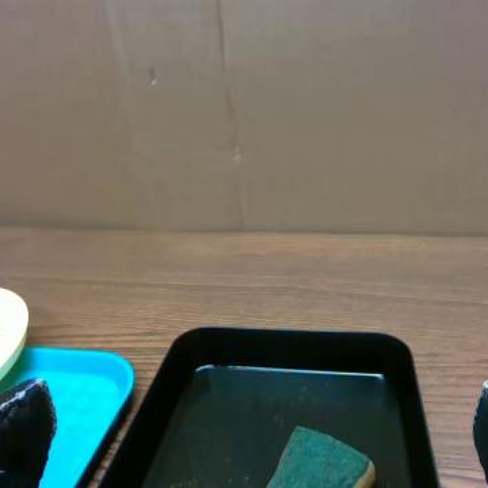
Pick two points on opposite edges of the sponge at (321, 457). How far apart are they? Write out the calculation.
True size: about 5.1 cm
Edge pixels: (281, 457), (368, 457)
Size in pixels = 368 - 281 = 87 px
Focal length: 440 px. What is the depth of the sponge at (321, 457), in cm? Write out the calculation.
Distance = focal length * true size / size in pixels = 440 * 5.1 / 87 = 25.8 cm
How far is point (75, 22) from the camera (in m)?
0.566
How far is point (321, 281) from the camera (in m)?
0.512
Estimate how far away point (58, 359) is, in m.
0.393
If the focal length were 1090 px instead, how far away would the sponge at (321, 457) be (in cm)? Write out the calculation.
Distance = focal length * true size / size in pixels = 1090 * 5.1 / 87 = 63.9 cm
